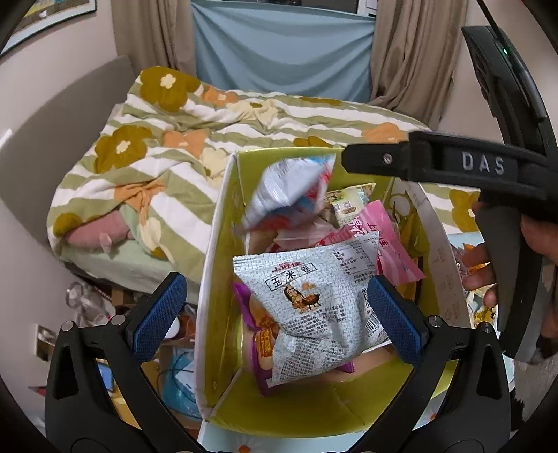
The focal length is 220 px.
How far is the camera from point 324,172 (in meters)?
0.20

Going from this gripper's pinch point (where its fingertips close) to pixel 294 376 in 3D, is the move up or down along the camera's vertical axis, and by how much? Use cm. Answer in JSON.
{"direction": "down", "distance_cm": 7.6}

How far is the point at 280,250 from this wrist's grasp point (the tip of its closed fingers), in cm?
12.3

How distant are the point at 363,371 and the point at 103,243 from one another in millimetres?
662

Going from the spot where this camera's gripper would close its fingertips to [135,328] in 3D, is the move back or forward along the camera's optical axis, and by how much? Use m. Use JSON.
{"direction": "back", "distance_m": 0.072}

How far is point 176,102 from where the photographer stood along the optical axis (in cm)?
75.8

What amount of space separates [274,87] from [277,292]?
4.759 ft

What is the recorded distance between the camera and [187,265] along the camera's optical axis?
18.08 inches

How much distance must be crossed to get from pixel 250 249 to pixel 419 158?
25.8cm

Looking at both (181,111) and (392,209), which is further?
(181,111)

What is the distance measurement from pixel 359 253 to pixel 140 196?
0.61 meters

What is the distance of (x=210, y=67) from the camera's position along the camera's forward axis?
112.0 centimetres

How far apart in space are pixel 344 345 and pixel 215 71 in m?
1.52

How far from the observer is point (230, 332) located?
0.20m

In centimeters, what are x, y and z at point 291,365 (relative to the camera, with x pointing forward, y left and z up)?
(11.7, -0.9, -10.1)

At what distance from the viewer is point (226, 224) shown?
0.721 ft

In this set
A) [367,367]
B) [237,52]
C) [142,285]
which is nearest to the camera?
[367,367]

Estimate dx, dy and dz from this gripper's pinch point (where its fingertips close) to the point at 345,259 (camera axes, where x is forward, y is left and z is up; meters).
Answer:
(0.010, -0.047, 0.003)

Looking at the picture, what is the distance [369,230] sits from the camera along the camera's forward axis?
201mm

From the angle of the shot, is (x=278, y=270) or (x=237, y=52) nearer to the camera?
(x=278, y=270)

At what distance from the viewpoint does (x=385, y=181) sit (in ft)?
0.99

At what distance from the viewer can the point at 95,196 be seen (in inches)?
17.98

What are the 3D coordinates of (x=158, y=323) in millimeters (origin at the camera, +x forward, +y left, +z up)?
(73, 51, -47)

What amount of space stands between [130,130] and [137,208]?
16.48 inches

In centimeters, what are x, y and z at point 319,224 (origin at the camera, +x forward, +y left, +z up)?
(25.1, -5.0, -1.3)

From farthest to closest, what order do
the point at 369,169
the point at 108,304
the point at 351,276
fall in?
the point at 108,304, the point at 351,276, the point at 369,169

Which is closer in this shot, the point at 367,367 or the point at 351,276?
the point at 351,276
